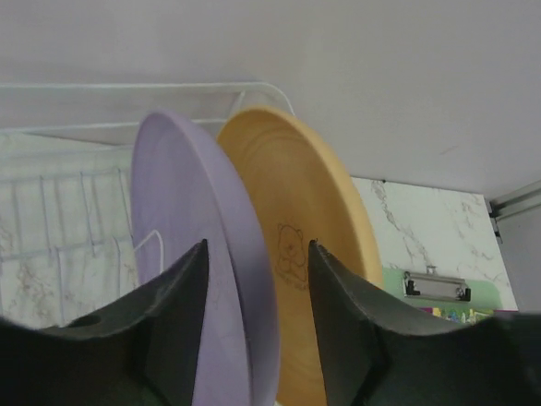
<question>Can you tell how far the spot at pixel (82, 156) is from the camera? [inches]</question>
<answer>12.7 inches or so.</answer>
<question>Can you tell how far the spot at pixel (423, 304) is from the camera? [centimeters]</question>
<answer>The camera is 39.5 centimeters from the spot at pixel (423, 304).</answer>
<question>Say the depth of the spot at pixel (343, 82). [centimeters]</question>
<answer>The depth is 28.7 centimeters.</answer>
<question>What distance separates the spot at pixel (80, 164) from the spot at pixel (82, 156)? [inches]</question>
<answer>My estimate is 0.3 inches.</answer>
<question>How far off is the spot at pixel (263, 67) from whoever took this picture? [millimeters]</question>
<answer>264 millimeters.</answer>
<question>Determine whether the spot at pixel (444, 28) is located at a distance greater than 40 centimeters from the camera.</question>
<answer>No.</answer>
